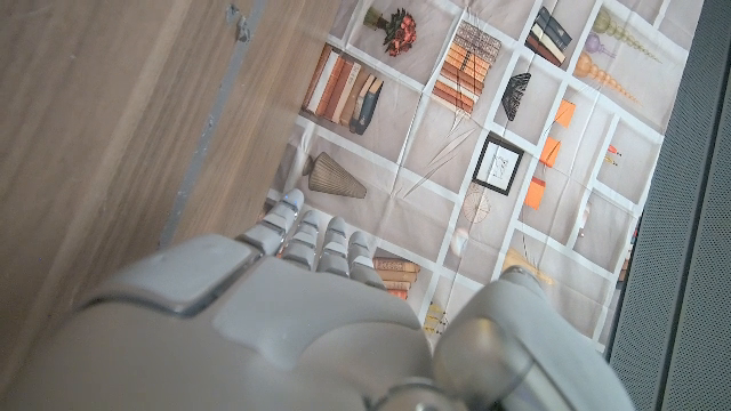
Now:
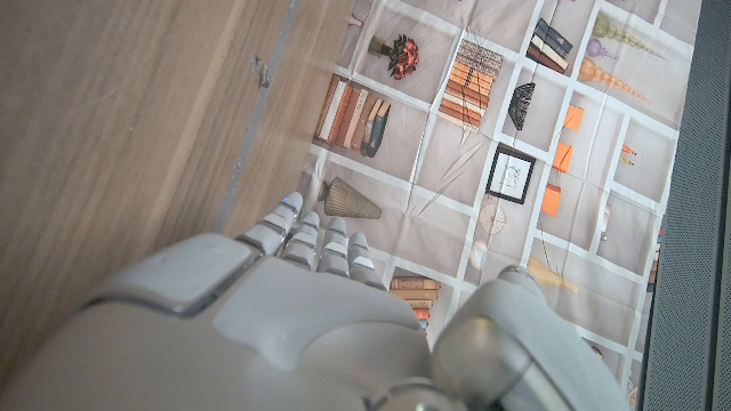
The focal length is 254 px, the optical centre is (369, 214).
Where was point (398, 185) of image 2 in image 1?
[385, 166]
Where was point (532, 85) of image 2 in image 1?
[528, 75]
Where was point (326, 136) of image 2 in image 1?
[314, 108]
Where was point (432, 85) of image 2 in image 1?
[427, 65]
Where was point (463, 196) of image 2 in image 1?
[449, 183]
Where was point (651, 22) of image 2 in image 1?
[651, 22]
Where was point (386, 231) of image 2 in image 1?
[370, 211]
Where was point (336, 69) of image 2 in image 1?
[329, 38]
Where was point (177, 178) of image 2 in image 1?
[135, 125]
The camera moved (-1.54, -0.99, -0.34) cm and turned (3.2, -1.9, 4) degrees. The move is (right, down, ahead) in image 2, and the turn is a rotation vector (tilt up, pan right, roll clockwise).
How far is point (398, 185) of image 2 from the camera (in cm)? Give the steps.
Match in image 1: (385, 166)
Lens distortion: small
Without the rotation = (385, 166) rotated by (-3.2, 1.9, -4) degrees = (390, 179)
Shift in x = 390 - 398 = -8 px, too small to triangulate
Estimated depth ≈ 54.4 cm
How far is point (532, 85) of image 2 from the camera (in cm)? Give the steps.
Match in image 1: (528, 75)
Lens distortion: small, but non-square pixels can throw off triangulation
Estimated depth ≈ 59.2 cm
